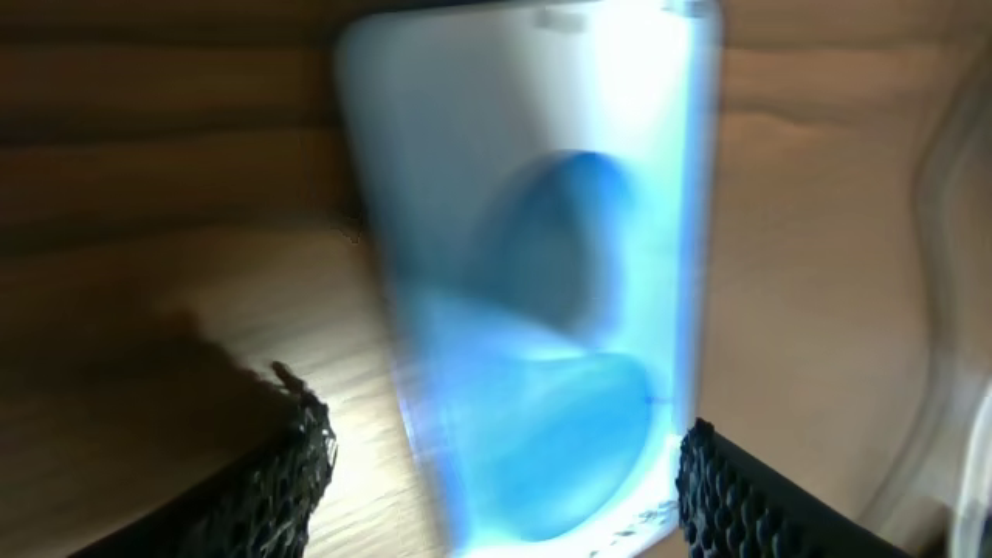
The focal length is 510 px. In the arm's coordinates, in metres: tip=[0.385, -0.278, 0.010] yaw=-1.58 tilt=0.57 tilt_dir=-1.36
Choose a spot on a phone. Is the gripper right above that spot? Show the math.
Phone: pixel (529, 106)
Going straight down, the gripper lands at: (451, 410)
Gap right in the image ≈ 0.017 m
Gap up in the image ≈ 0.062 m
Image right, in the arm's axes = (cos(yaw), sin(yaw)) = (cos(-1.58), sin(-1.58)) = (-0.009, -1.000)
Image up, in the arm's axes = (-sin(yaw), cos(yaw)) = (1.000, -0.009)
Move = gap right × image right + gap up × image up = 0.017 × (-0.009, -1.000) + 0.062 × (1.000, -0.009) = (0.062, -0.018) m
Target = tip + move = (0.385, -0.278) + (0.062, -0.018) = (0.447, -0.296) m
Length of the move = √(0.062² + (-0.018)²) = 0.065 m
Lined up (within 0.02 m)? 0.065 ≥ 0.02, so no
